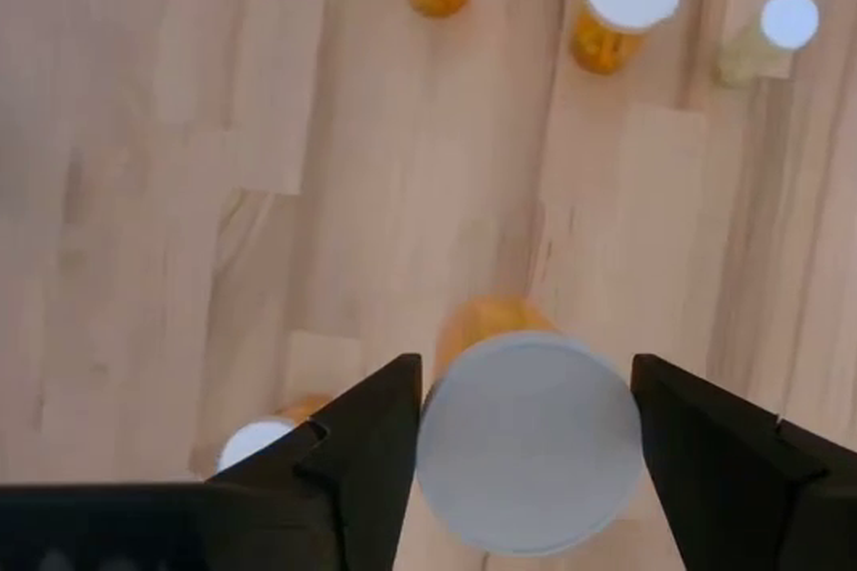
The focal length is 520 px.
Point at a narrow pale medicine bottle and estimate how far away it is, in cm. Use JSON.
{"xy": [779, 32], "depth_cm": 23.9}
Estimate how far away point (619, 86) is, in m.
0.30
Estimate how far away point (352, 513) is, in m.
0.07
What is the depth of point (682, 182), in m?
0.30
